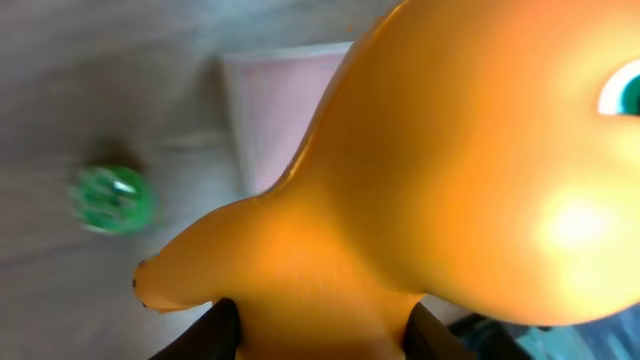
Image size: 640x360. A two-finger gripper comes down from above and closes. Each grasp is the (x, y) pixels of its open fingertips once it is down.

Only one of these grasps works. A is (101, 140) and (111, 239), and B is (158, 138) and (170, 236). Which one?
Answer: A

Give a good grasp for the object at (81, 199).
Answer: [[67, 173], [165, 209]]

